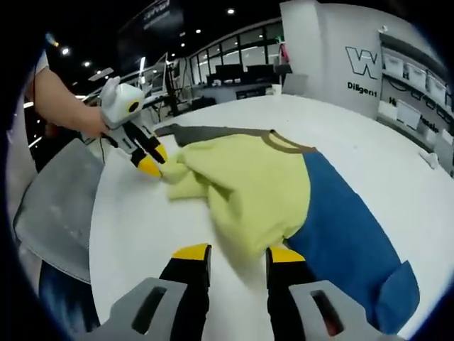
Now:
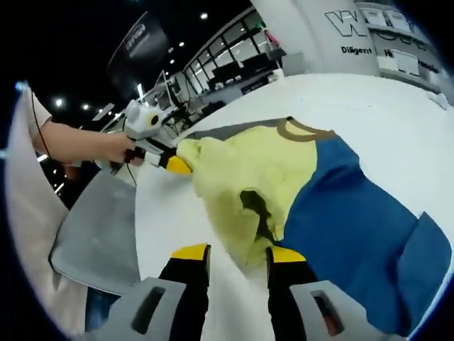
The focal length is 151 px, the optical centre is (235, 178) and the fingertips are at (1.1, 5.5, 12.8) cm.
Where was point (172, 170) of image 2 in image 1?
[143, 170]
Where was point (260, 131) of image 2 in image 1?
[243, 138]
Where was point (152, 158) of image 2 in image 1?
[123, 153]
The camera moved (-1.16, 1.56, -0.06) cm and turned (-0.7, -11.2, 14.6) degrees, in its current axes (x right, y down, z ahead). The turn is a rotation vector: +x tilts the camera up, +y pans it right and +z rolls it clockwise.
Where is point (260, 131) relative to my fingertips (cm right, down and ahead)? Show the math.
Same point in image 1: (243, 138)
Lens distortion: small
With the camera's turn undone = (243, 138) rotated by (0.7, 11.2, -14.6) degrees = (262, 131)
Disparity in x = 262 − 260 = 2 px, too small to triangulate
Depth ≈ 33.3 cm
Right of the camera ≈ 5.8 cm
Down from the camera ≈ -10.8 cm
Offset = (right, down, depth) − fingertips = (5.8, -10.8, 33.3) − (1.1, 5.5, 12.8) = (4.7, -16.3, 20.5) cm
Between the fingers? no
